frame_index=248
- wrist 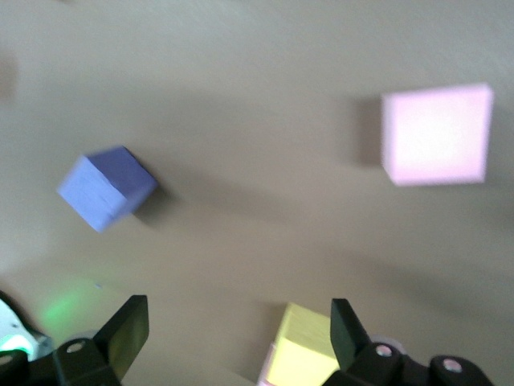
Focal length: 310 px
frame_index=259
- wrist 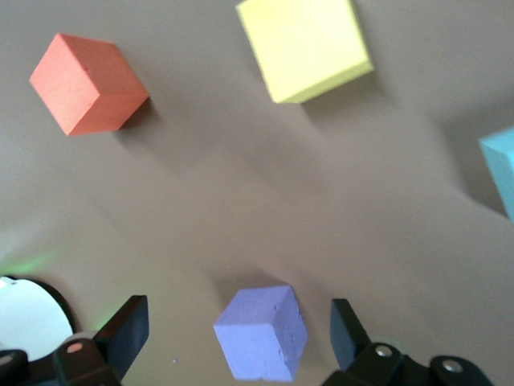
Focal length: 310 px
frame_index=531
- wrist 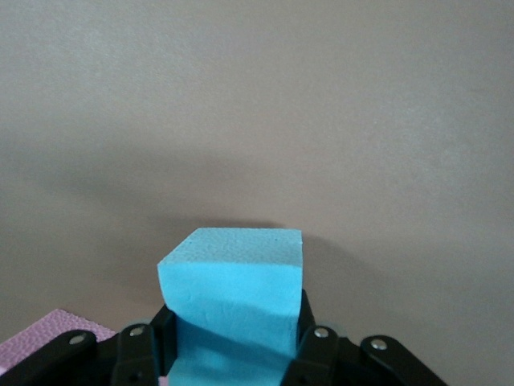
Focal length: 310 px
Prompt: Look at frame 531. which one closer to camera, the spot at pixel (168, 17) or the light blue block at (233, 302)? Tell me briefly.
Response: Should be the light blue block at (233, 302).

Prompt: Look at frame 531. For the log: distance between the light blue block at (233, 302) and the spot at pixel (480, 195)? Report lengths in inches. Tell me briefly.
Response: I get 6.3 in.

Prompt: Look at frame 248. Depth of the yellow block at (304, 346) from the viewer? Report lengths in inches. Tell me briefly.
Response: About 12.0 in from the camera.

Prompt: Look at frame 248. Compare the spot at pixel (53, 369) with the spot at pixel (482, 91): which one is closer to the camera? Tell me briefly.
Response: That would be the spot at pixel (53, 369).

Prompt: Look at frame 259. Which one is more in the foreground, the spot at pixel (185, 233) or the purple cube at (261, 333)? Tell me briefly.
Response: The closer one is the purple cube at (261, 333).

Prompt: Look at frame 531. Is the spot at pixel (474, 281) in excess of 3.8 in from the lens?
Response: yes

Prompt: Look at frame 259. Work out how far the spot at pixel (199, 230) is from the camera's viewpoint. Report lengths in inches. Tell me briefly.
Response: It's about 12.8 in away.

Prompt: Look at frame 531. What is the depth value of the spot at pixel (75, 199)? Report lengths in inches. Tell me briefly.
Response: Depth: 8.3 in.

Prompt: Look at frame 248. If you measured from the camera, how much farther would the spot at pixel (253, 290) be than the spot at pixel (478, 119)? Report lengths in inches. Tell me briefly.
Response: 6.5 in farther.

